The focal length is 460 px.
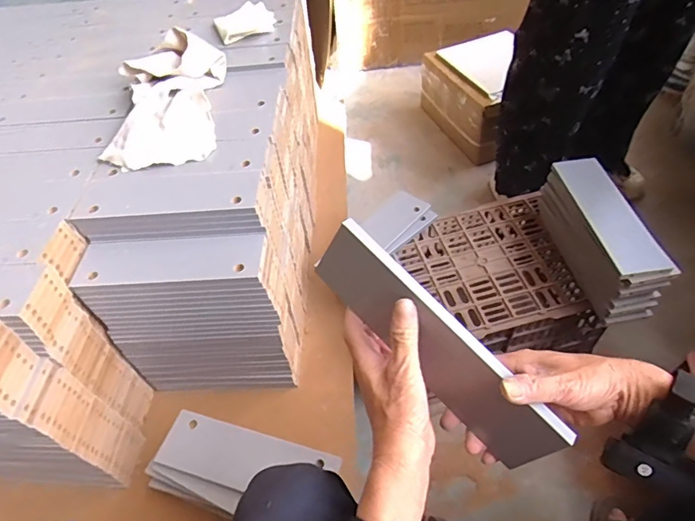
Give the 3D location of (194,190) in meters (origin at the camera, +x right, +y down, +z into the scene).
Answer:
(-0.226, -0.103, 0.680)

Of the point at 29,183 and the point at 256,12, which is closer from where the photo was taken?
the point at 29,183

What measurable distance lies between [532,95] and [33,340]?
95.0 cm

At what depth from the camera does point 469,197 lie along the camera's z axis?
1.291 metres

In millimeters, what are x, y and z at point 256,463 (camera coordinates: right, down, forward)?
(-132, 293, 668)

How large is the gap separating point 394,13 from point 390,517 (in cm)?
151.2

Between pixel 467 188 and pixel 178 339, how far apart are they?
0.889m

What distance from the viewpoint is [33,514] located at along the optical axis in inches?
29.96

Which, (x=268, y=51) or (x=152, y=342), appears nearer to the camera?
(x=152, y=342)

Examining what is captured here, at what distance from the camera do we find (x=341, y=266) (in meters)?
0.453

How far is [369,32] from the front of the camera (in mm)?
1555

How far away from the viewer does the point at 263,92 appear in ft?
2.717

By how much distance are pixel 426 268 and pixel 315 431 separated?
357mm

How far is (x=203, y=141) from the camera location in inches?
29.11

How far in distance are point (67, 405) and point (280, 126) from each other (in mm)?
535

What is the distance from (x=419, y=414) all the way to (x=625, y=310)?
1.704ft

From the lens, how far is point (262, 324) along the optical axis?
2.319ft

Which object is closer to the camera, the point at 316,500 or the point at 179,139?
the point at 316,500

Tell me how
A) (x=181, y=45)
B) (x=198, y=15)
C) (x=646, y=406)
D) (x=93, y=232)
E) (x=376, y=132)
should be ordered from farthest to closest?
1. (x=376, y=132)
2. (x=198, y=15)
3. (x=181, y=45)
4. (x=93, y=232)
5. (x=646, y=406)

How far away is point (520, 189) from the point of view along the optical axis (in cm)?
117.4

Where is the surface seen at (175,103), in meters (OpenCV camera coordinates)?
(-0.287, -0.262, 0.773)

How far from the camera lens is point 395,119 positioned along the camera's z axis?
1473 millimetres

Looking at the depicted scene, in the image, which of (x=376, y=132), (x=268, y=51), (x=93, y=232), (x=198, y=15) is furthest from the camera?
(x=376, y=132)
